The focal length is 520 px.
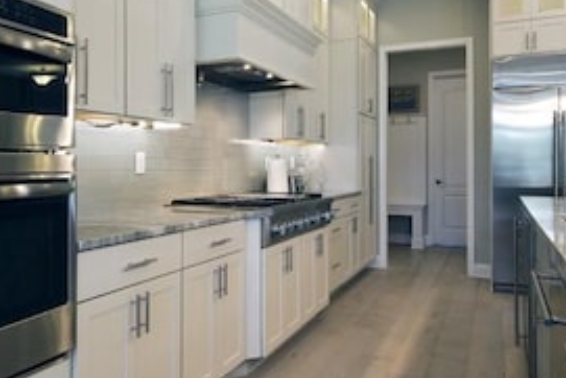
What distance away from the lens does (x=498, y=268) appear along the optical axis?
4795mm

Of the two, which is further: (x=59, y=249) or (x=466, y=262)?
(x=466, y=262)

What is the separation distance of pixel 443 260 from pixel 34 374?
18.0ft

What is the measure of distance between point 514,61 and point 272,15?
2.48 m

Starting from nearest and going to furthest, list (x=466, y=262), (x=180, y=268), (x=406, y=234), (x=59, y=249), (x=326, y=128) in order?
(x=59, y=249)
(x=180, y=268)
(x=326, y=128)
(x=466, y=262)
(x=406, y=234)

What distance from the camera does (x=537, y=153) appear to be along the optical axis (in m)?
4.55

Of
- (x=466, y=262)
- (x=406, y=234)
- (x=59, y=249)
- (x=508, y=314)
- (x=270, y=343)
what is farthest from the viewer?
(x=406, y=234)

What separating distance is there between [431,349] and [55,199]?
2.55 metres

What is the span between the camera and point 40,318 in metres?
1.43

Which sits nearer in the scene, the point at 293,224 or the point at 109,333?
the point at 109,333

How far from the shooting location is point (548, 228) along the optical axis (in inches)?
67.8

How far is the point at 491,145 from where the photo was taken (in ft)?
15.5

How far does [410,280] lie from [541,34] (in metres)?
2.47

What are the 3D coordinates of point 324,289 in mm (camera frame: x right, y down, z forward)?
(276, 695, 3739)

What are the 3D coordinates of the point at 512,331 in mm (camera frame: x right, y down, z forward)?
(1517, 939, 3672)

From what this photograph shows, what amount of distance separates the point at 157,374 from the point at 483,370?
186cm

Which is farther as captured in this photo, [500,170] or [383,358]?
[500,170]

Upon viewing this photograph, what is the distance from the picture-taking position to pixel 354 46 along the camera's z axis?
4.92 m

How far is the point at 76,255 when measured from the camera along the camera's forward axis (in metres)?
1.56

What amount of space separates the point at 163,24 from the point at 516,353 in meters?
2.73

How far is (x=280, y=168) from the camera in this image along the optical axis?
3.97 m

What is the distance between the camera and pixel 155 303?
1954 millimetres

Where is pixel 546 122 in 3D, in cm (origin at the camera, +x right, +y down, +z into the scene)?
(217, -57, 451)
